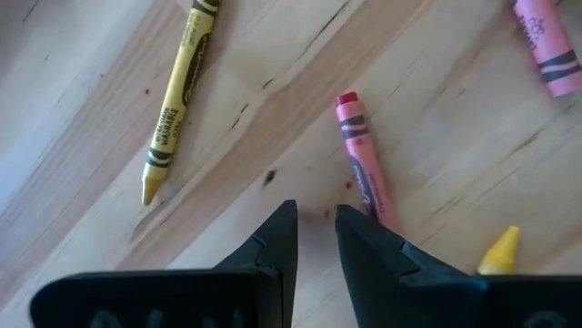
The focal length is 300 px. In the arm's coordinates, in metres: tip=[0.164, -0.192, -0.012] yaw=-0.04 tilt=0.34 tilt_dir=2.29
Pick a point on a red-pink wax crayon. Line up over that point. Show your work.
Red-pink wax crayon: at (365, 162)
Where the gripper would land: (325, 213)
Error right in the image ≈ 0.014 m
Error up in the image ≈ 0.020 m
Image right, in the arm's axes = (cos(yaw), sin(yaw)) = (cos(-0.04), sin(-0.04)) = (0.999, -0.040)
Image up, in the arm's axes = (-sin(yaw), cos(yaw)) = (0.040, 0.999)
Move = error right × image right + error up × image up = 0.014 × (0.999, -0.040) + 0.020 × (0.040, 0.999) = (0.015, 0.019) m
Goal = tip + move = (0.164, -0.192) + (0.015, 0.019) = (0.179, -0.173) m
Distance to move = √(0.015² + 0.019²) = 0.024 m
Already lined up (within 0.02 m)? 0.024 ≥ 0.02, so no
